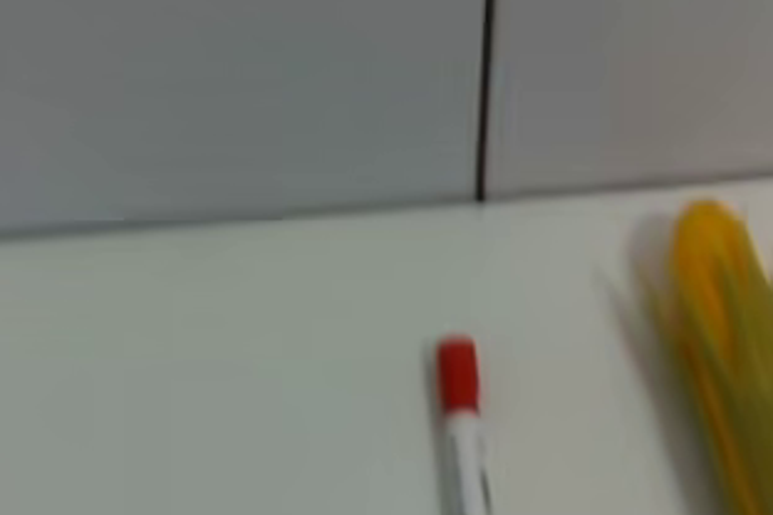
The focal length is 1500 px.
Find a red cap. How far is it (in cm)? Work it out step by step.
Pixel: (457, 352)
Edges: (454, 337), (461, 408)
Span in the image = sqrt((461 - 454)^2 + (408 - 337)^2) = 71 px
Real span ≈ 3.3 cm
Depth = focal length * real span / span in the image = 1500 * 3.3 / 71 = 69.7 cm
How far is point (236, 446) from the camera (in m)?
0.656
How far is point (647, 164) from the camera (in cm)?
68.4
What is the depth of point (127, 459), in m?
0.656
